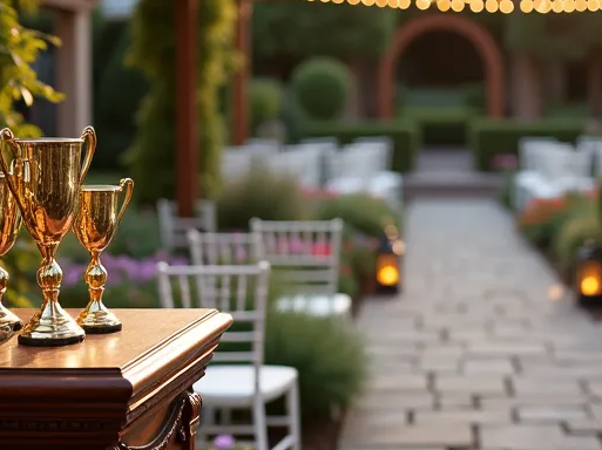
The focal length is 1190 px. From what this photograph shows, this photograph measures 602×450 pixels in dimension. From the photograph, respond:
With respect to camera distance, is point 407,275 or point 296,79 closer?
point 407,275

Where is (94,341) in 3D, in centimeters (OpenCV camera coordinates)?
(-41, 23, 244)

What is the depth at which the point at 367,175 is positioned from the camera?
1519 centimetres

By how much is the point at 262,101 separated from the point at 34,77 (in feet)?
50.1

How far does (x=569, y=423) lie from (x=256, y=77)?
2287 centimetres

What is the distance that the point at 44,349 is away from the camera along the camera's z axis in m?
2.37

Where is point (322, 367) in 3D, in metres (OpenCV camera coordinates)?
(0.11, 0.70, 5.91)

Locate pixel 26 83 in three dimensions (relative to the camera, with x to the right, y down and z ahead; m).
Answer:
(-1.03, -0.53, 4.55)

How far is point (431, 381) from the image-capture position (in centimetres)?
689

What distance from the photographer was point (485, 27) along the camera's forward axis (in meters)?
27.8

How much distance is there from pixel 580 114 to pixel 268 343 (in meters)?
22.8

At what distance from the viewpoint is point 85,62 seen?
44.6ft

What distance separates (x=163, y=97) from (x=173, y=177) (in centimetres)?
70

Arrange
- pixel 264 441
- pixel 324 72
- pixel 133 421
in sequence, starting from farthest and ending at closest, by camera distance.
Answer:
pixel 324 72
pixel 264 441
pixel 133 421

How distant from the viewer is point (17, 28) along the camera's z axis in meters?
4.59

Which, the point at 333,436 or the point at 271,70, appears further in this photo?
the point at 271,70

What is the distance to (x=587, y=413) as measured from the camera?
20.0 ft

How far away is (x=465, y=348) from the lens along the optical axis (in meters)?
7.76

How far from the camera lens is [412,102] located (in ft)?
102

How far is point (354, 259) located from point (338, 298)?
11.0ft

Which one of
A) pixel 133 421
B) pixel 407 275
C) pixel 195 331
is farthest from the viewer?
pixel 407 275

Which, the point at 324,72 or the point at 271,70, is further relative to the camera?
the point at 271,70

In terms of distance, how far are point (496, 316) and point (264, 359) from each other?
3.32 m
